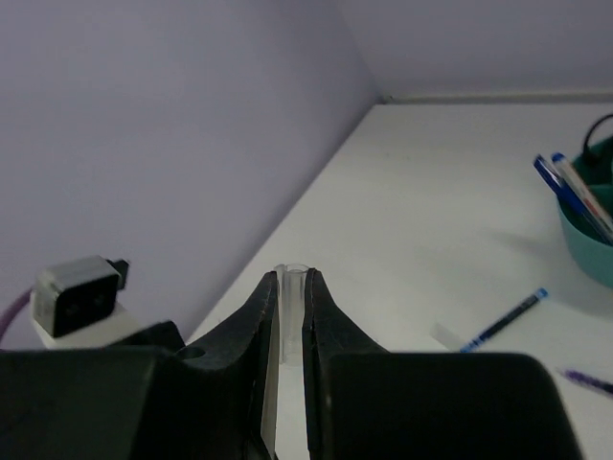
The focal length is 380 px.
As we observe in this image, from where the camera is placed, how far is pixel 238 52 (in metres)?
0.64

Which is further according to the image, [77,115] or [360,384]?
[77,115]

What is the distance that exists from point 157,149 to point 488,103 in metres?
0.56

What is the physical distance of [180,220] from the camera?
65.2 centimetres

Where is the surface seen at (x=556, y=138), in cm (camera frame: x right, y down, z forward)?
(34.0, -12.9, 51.2)

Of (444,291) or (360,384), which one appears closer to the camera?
(360,384)

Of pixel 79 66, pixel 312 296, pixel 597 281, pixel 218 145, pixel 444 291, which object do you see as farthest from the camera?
pixel 218 145

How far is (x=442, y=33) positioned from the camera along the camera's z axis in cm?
61.6

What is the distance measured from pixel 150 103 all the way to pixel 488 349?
1.864 feet

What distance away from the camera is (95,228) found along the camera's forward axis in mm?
575

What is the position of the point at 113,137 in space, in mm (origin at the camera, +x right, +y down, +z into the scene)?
(-290, -142, 559)

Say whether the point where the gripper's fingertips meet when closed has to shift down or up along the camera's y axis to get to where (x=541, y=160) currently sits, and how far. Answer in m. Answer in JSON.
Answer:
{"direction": "up", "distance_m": 0.088}

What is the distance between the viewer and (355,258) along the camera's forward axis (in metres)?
0.58

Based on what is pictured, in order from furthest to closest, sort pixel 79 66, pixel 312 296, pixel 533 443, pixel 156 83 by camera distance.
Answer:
pixel 156 83, pixel 79 66, pixel 312 296, pixel 533 443

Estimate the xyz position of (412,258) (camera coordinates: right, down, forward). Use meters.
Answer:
(0.144, 0.035, 0.523)

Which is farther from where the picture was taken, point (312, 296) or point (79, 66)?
point (79, 66)

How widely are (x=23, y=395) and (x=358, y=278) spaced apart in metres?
0.53

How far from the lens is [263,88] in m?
0.68

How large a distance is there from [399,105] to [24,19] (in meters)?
0.62

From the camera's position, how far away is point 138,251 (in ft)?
2.04

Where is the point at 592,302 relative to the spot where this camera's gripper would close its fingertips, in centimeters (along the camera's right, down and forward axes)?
(28.5, 4.9, 22.0)

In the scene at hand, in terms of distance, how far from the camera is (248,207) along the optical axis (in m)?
0.72

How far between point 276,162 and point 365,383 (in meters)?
0.72

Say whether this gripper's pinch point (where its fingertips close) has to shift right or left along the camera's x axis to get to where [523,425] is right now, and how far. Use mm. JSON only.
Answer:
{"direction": "right", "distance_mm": 23}

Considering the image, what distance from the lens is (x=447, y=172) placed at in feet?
1.92

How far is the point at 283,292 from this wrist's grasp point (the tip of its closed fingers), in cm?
0.7

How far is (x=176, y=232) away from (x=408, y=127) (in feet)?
1.52
